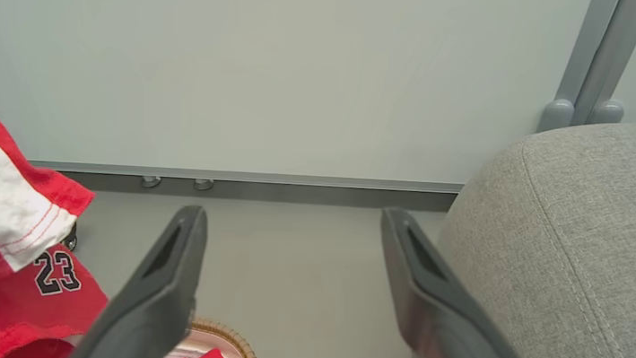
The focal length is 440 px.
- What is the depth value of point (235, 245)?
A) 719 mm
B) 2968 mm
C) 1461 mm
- A
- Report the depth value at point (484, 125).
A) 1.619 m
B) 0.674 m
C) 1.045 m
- B
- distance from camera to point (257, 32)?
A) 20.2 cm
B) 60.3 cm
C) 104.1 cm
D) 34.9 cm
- B
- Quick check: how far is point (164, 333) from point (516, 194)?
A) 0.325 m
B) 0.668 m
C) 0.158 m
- A
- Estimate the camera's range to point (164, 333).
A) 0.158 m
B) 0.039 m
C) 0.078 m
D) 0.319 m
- C
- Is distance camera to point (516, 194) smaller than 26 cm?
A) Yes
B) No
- B
